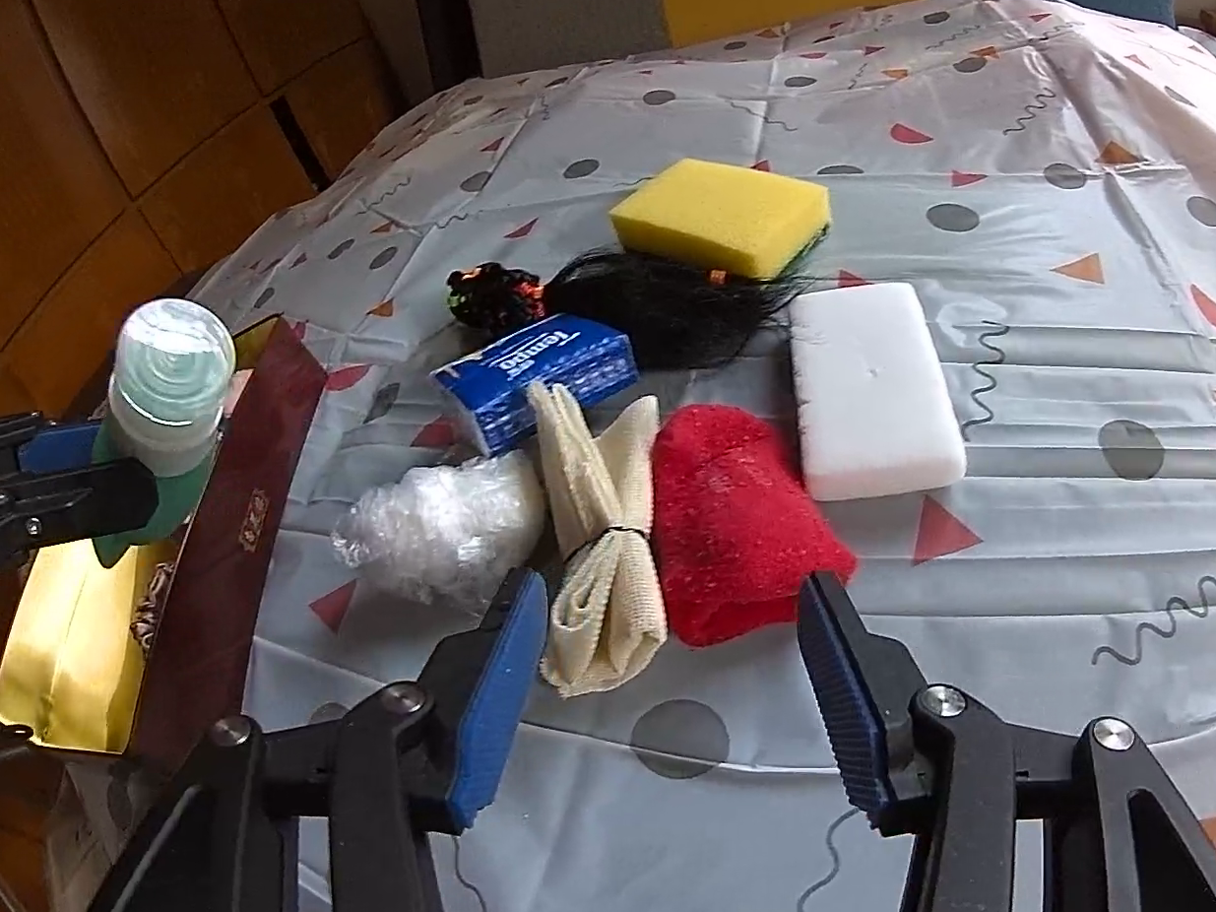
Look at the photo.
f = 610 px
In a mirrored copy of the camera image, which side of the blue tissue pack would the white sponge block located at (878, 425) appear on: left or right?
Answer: Left
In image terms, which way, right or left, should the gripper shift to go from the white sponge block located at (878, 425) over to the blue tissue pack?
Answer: Left
